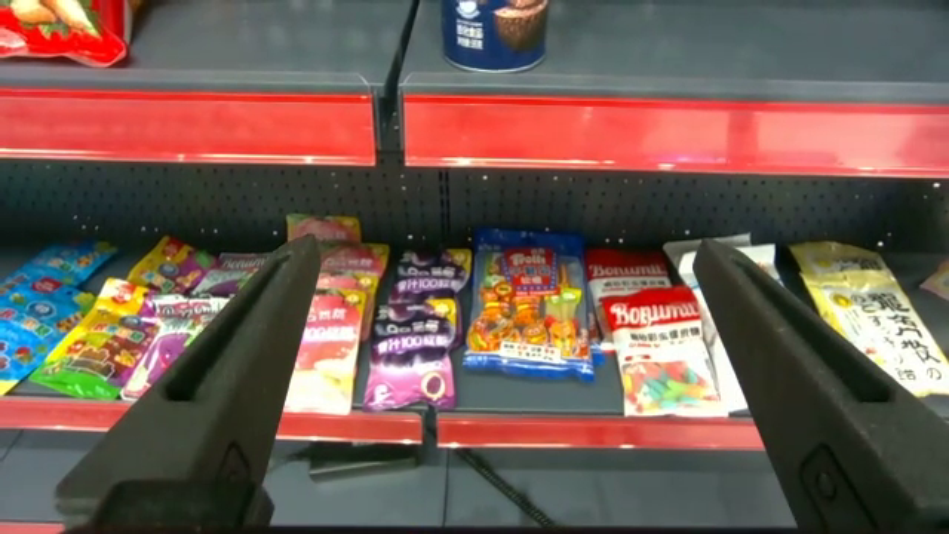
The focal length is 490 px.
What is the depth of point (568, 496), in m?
0.84
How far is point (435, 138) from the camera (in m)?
0.28
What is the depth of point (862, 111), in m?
0.27
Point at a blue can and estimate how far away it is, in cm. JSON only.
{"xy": [493, 28], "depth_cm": 27.0}
